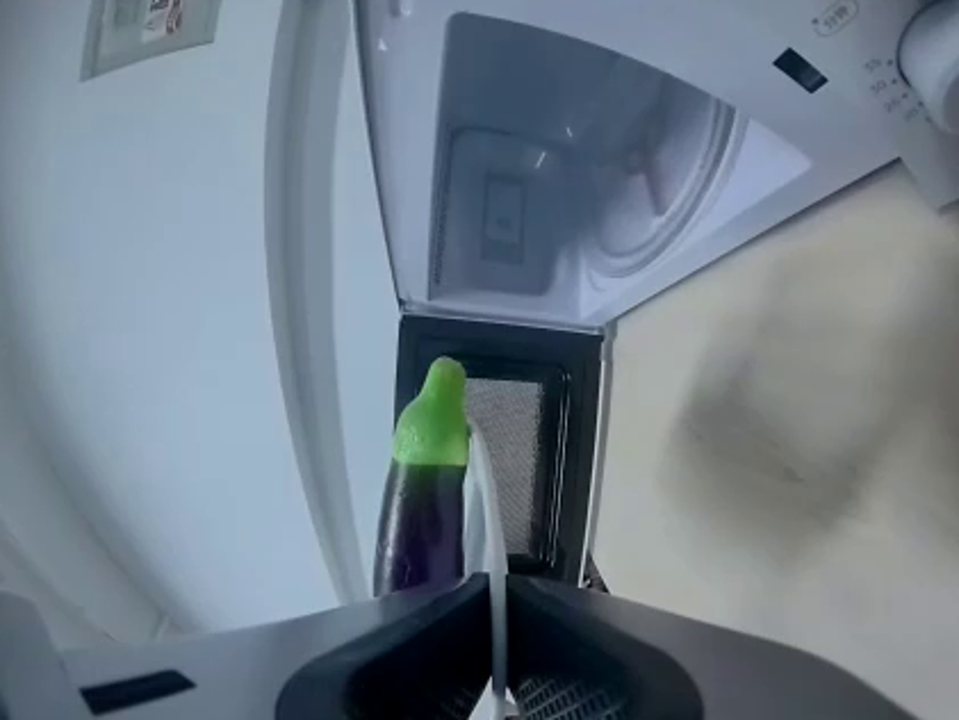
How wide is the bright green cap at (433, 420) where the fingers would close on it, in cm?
2.1 cm
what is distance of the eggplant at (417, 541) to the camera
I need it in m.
0.122 m
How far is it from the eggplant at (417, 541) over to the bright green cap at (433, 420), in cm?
4.6 cm
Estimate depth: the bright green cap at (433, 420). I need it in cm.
11.9 cm
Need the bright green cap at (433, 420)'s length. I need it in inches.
1.3 in
